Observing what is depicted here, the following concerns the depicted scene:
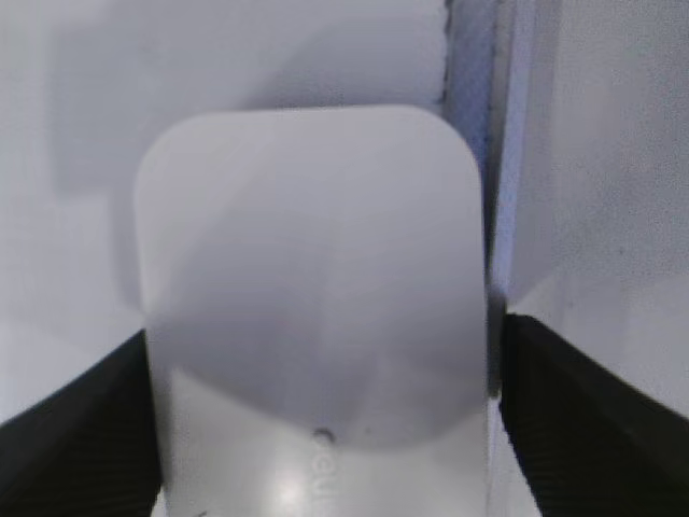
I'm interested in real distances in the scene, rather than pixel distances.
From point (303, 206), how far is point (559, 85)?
65 mm

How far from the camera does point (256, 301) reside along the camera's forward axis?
0.097 m

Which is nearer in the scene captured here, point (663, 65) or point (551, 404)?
point (551, 404)

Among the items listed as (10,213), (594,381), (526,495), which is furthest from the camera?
(526,495)

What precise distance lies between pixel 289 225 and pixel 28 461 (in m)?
0.051

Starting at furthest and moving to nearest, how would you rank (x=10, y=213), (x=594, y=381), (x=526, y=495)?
(x=526, y=495), (x=10, y=213), (x=594, y=381)

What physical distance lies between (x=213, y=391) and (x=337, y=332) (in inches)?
1.01

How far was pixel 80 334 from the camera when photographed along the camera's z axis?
0.122 metres

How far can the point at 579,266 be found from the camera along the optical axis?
127 mm

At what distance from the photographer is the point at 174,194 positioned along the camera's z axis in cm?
9.4

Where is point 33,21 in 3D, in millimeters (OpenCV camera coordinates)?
(-63, -44, 107)

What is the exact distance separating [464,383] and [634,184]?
0.064 m

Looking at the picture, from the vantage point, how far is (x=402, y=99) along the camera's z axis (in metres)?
0.113

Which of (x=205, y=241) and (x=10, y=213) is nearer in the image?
(x=205, y=241)

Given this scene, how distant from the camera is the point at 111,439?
0.276 ft

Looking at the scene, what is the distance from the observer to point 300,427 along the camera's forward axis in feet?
0.326

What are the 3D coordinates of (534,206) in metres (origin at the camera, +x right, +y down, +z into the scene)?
(0.043, -0.008, 0.123)

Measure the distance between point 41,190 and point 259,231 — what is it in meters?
0.055

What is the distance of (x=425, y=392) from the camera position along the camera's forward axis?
9.9 centimetres

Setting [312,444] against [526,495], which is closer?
[312,444]

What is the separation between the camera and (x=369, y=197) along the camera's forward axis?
0.311ft

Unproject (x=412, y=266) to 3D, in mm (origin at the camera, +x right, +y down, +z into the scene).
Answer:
(12, 5, 96)

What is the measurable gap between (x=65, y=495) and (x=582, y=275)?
0.113 m
